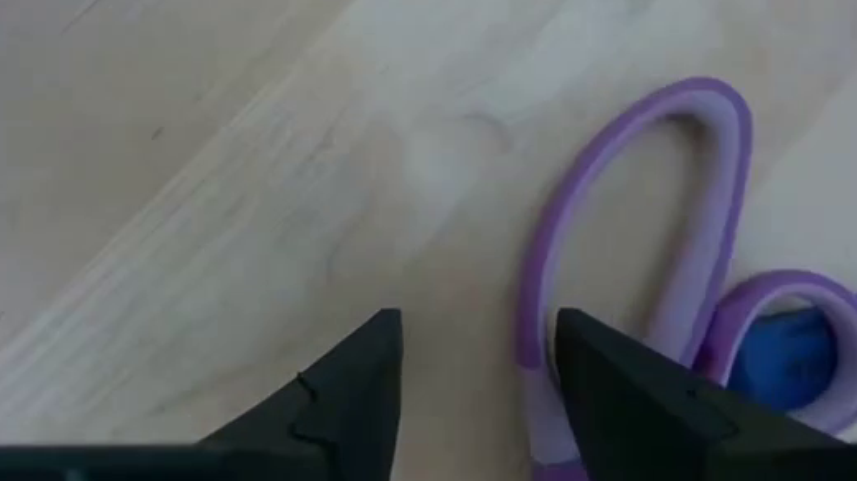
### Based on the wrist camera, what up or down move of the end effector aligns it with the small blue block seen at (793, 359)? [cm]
down: 0.4 centimeters

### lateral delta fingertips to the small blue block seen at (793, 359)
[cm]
right: 6.4 centimeters

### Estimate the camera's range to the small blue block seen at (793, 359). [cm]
10.8 centimeters

